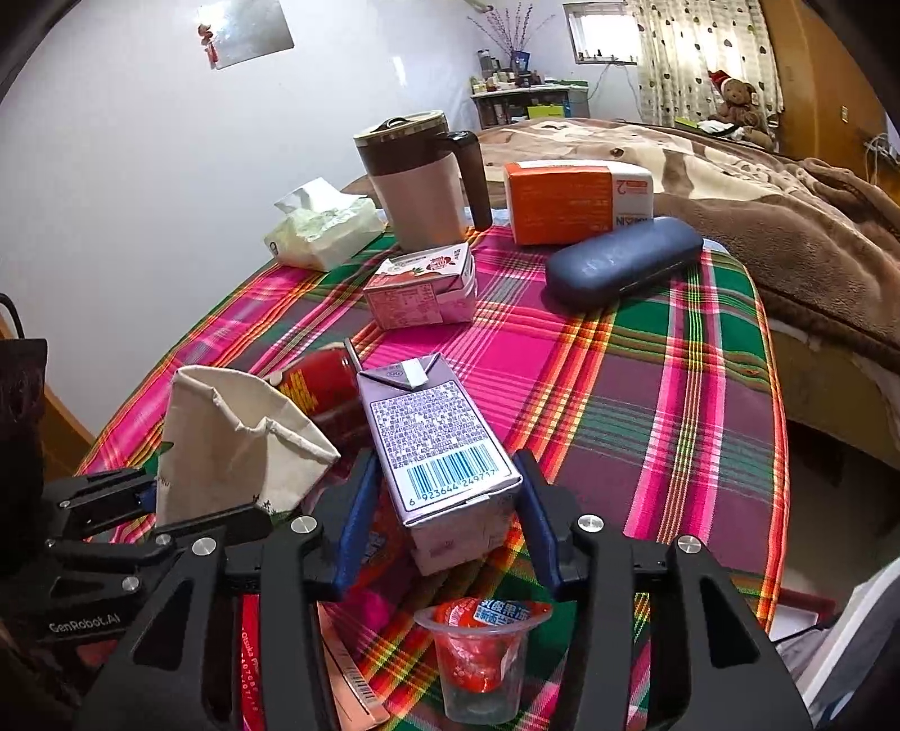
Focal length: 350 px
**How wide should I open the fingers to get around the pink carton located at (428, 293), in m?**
About 0.076 m

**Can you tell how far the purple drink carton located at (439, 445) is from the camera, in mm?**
About 105 mm

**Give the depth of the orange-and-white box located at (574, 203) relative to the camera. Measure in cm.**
About 24.2 cm

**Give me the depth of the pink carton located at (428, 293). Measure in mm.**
About 220 mm

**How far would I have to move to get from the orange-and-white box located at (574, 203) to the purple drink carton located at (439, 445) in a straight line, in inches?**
About 9.3 in

